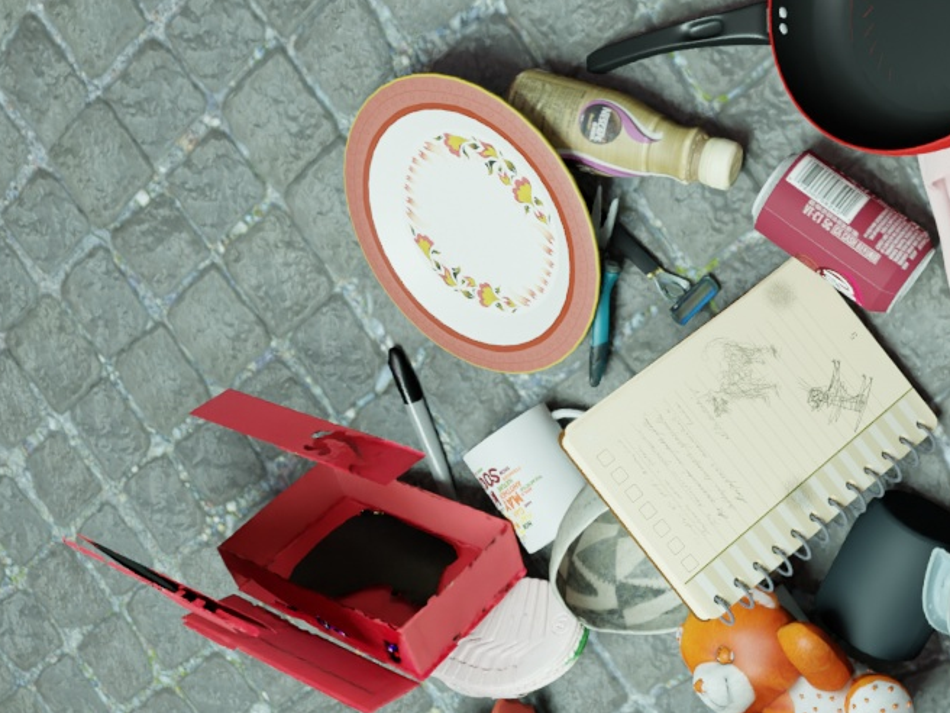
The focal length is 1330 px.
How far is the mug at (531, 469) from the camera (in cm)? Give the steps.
Opposite edges: (479, 483), (584, 411)
True size ≈ 9.7 cm
Size in pixels = √((584 - 479)² + (483 - 411)²) = 127 px
Distance = focal length × true size / size in pixels = 1330 × 9.7 / 127 = 101.6 cm
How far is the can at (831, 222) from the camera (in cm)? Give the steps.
Opposite edges: (768, 178), (912, 284)
True size ≈ 11.9 cm
Size in pixels = √((912 - 768)² + (284 - 178)²) = 179 px
Distance = focal length × true size / size in pixels = 1330 × 11.9 / 179 = 88.4 cm
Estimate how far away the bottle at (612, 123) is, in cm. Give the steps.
Opposite edges: (509, 90), (733, 184)
True size ≈ 16.8 cm
Size in pixels = √((733 - 509)² + (184 - 90)²) = 243 px
Distance = focal length × true size / size in pixels = 1330 × 16.8 / 243 = 92.0 cm
